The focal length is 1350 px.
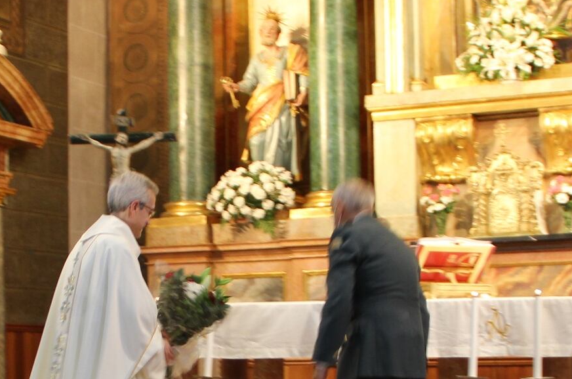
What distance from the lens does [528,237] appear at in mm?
10210

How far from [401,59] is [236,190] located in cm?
172

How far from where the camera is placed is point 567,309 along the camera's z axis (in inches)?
267

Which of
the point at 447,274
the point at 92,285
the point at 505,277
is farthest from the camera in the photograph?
the point at 505,277

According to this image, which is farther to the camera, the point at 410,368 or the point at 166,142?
the point at 166,142

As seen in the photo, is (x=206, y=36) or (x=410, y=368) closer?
(x=410, y=368)

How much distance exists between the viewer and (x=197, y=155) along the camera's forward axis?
1169 centimetres

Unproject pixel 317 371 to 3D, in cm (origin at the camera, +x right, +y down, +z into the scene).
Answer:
(13, 77, 571)

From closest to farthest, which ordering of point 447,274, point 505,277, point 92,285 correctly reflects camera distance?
point 92,285 < point 447,274 < point 505,277

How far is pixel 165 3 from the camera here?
12746 mm

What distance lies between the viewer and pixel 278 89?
11686 millimetres

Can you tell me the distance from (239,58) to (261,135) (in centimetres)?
125

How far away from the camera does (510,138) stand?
424 inches

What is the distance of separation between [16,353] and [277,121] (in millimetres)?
3008

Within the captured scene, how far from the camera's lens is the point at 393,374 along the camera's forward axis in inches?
226

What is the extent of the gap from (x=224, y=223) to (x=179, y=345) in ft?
14.3

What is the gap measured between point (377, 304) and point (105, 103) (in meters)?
7.48

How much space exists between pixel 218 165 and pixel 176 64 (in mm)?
1183

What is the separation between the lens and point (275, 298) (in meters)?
11.1

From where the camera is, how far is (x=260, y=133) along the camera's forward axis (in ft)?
38.1

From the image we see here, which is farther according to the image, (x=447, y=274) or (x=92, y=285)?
(x=447, y=274)

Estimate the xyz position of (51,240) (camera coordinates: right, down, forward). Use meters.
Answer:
(-2.10, 0.46, 12.02)

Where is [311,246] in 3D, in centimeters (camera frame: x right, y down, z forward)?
(20, 47, 1099)
